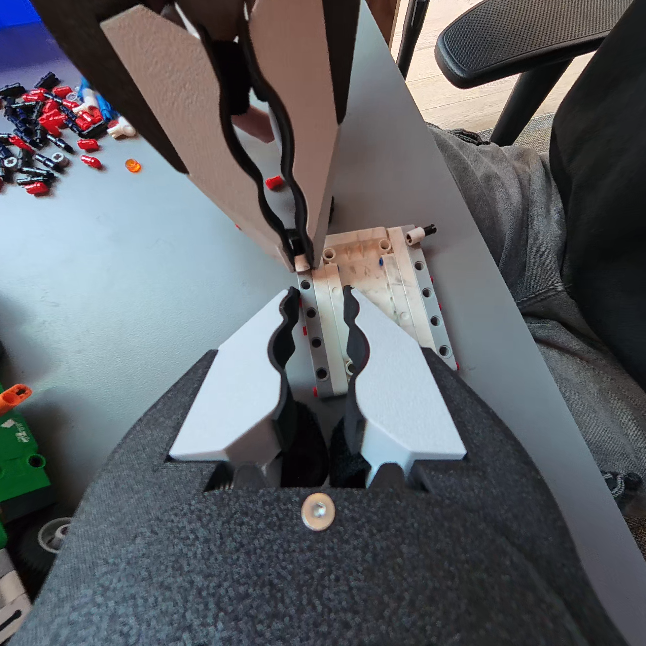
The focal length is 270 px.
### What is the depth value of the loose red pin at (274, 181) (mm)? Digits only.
168

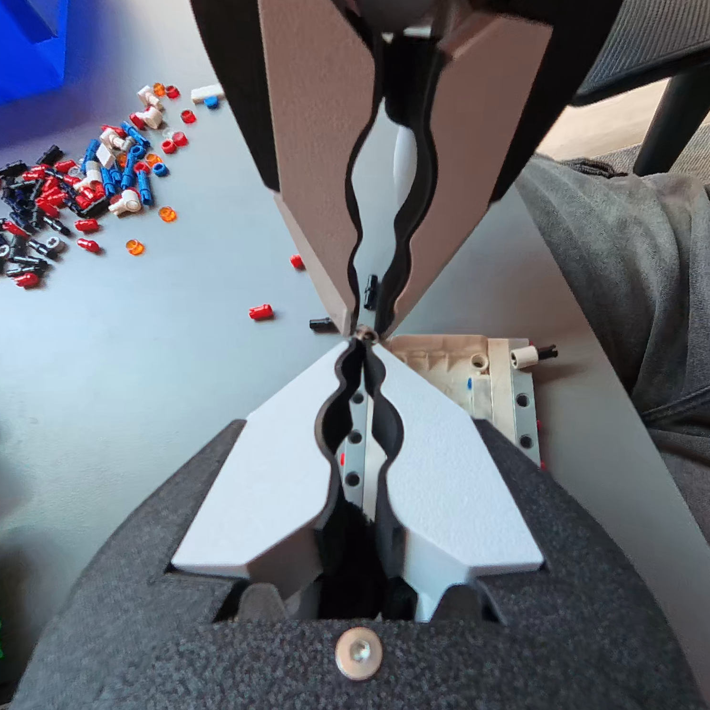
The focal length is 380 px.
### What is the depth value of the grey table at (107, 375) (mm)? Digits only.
182

